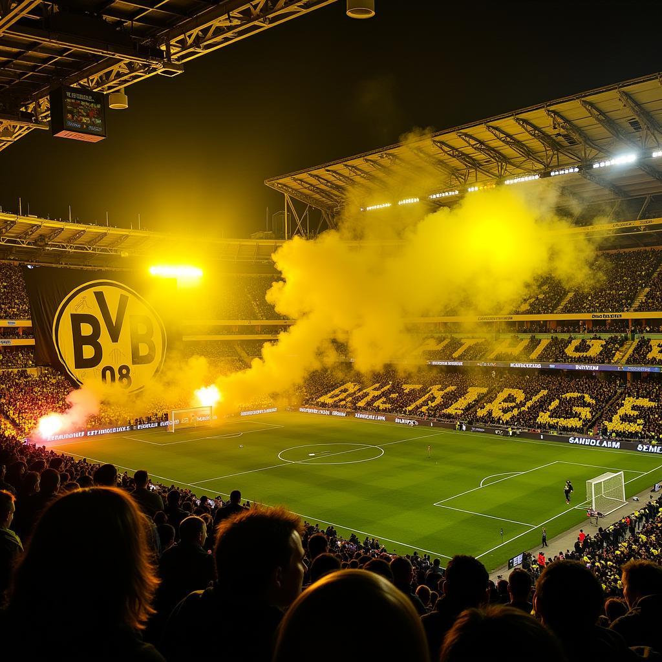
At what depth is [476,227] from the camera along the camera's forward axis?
1999 inches

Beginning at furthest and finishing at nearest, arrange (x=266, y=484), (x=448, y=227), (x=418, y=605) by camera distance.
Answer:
1. (x=448, y=227)
2. (x=266, y=484)
3. (x=418, y=605)

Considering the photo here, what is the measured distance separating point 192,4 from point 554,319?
154 feet

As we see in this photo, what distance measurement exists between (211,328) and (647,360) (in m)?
41.5

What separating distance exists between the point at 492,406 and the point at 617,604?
141 feet

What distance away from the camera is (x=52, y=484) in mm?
7762

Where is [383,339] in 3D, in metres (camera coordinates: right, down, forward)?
(5.15, 0.80, 60.59)

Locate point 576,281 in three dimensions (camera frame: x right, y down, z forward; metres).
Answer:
(21.91, -4.41, 54.50)

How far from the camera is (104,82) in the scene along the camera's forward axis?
1327cm

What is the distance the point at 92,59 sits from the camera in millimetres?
12570

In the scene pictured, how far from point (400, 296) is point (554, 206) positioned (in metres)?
15.8

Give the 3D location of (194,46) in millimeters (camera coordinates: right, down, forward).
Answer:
(-2665, -5550, 11922)

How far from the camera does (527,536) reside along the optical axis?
74.9 ft

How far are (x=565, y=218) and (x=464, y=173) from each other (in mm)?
12185

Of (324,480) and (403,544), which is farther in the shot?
(324,480)

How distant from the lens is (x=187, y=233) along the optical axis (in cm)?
5962

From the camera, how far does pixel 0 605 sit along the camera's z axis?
2900 mm

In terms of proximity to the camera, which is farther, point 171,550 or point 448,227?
point 448,227

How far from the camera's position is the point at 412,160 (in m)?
45.6

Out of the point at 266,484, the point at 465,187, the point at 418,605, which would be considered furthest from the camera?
the point at 465,187

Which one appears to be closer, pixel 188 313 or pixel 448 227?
pixel 448 227

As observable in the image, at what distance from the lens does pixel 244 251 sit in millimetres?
66438

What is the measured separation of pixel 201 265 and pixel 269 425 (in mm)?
20845
